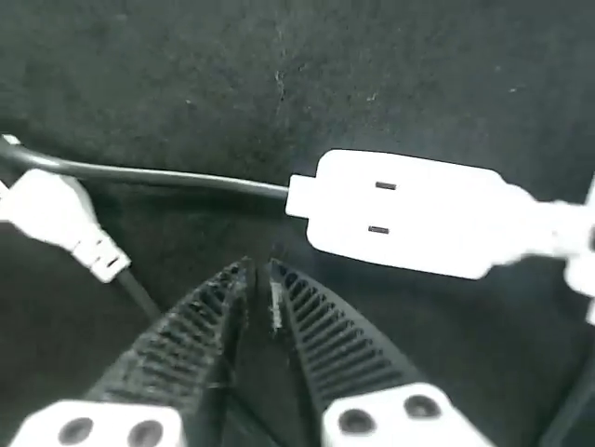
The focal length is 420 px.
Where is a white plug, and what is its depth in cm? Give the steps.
Location: (48, 205)
Endpoints: (55, 244), (85, 193)
Apparent size = √((85 - 55)² + (244 - 193)²) = 59 px
True size ≈ 1.8 cm
Distance = focal length · true size / apparent size = 420 · 1.8 / 59 = 12.8 cm
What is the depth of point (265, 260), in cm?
13.5
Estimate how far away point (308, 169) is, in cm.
13.4
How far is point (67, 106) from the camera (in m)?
0.138
